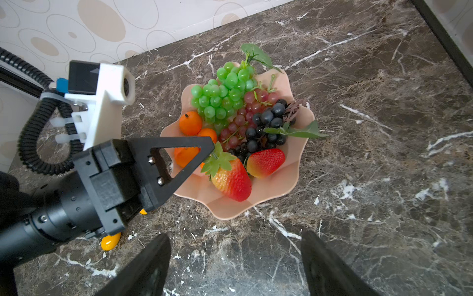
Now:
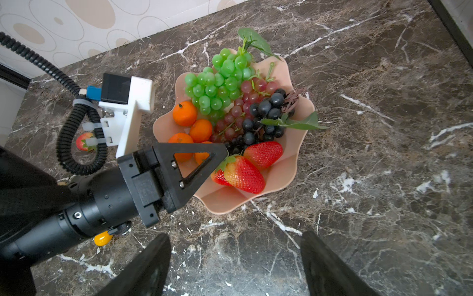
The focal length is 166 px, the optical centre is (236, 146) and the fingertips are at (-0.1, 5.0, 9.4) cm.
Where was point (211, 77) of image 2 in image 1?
[216, 89]
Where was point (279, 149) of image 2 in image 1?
[281, 156]
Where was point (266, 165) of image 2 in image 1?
[269, 172]
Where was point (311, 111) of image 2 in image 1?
[311, 120]
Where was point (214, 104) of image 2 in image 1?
[219, 114]
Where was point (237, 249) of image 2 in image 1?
[240, 255]
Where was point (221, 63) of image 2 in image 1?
[225, 75]
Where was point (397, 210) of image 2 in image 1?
[397, 216]
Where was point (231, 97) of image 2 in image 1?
[235, 107]
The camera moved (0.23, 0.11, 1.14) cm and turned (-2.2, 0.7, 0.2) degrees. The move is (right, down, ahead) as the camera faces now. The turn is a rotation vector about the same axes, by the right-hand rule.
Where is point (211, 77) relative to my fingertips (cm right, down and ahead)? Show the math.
Same point in image 1: (216, 89)
Lens distortion: small
Corrected for the turn = (216, 89) rotated by (2.2, -0.7, -0.2) degrees = (213, 82)
Shift in y = 82 − 77 = 5 px, too small to triangulate
Estimated depth ≈ 24.7 cm
Right of the camera ≈ -3.7 cm
Down from the camera ≈ -9.6 cm
From the fingertips = (right, down, depth) − fingertips = (-3.7, -9.6, 24.7) − (-0.1, 5.0, 9.4) = (-3.6, -14.6, 15.3) cm
Would closing now pinch that exact spot? no
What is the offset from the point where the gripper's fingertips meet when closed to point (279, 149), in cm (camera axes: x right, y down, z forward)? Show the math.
Same point in image 1: (281, 156)
Lens distortion: small
Corrected for the turn = (281, 156) rotated by (2.2, -0.7, -0.2) degrees = (279, 149)
Shift in x = 279 − 279 = 0 px, too small to triangulate
Estimated depth ≈ 23.4 cm
Right of the camera = (x − centre x) × depth ÷ focal length = (279 − 236) × 23.4 ÷ 166 = 6.1 cm
Down from the camera = (y − centre y) × depth ÷ focal length = (149 − 146) × 23.4 ÷ 166 = 0.4 cm
From the fingertips = (right, down, depth) − fingertips = (6.1, 0.4, 23.4) − (-0.1, 5.0, 9.4) = (6.2, -4.6, 14.0) cm
Would closing now pinch that exact spot? no
